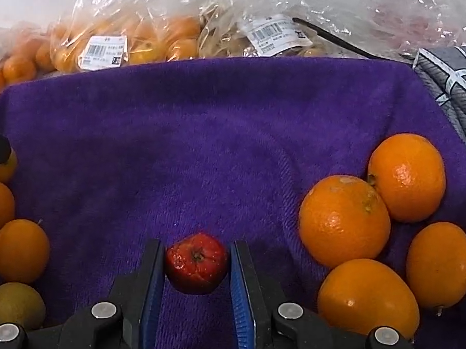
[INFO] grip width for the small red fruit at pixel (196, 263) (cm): 2
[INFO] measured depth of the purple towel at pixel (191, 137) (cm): 20
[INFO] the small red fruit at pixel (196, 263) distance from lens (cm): 11
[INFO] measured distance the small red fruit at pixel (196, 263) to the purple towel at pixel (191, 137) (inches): 4
